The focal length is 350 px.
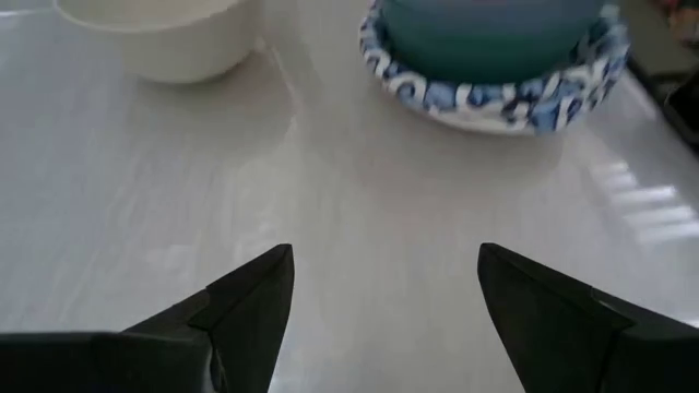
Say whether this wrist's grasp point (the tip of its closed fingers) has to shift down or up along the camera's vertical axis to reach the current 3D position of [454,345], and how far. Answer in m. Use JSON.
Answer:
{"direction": "down", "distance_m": 0.059}

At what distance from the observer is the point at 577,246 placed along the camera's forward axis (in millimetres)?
224

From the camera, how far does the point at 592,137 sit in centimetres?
27.4

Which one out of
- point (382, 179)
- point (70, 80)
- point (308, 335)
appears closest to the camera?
point (308, 335)

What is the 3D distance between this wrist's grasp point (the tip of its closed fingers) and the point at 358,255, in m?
0.112

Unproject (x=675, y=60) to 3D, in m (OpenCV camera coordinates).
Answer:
(0.294, -0.128, 0.320)

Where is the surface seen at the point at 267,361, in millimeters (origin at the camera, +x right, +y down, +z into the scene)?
(-21, 38, 84)

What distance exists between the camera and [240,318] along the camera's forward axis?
0.228 feet

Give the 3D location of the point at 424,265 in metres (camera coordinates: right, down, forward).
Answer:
(0.044, 0.040, 0.217)

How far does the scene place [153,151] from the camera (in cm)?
26.8

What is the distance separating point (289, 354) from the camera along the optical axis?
0.189 meters

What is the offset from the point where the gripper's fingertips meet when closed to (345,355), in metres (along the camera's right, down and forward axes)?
(-0.014, 0.064, 0.080)

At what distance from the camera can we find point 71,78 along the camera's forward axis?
316 mm

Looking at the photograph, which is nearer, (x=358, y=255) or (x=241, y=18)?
(x=358, y=255)

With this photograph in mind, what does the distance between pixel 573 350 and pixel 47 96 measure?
404mm

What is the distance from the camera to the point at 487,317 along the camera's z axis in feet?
0.656

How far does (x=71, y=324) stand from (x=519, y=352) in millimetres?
232

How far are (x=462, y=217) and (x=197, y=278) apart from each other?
0.172m

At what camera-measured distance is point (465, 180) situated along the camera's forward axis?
0.252 meters

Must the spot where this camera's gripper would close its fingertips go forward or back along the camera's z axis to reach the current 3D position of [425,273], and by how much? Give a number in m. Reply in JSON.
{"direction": "forward", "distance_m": 0.104}

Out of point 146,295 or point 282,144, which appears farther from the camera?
point 282,144

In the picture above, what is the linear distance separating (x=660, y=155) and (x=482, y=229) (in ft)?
0.529

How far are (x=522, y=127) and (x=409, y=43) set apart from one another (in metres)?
0.097

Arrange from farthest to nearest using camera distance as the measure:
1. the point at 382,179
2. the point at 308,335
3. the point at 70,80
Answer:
the point at 70,80
the point at 382,179
the point at 308,335

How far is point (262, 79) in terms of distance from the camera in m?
0.313

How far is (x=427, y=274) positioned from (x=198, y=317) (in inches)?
6.66

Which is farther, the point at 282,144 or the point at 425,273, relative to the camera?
the point at 282,144
